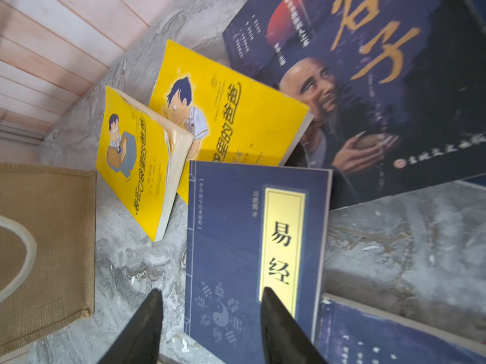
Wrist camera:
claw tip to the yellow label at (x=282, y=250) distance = 8.7 centimeters
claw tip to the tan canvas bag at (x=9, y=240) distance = 36.2 centimeters
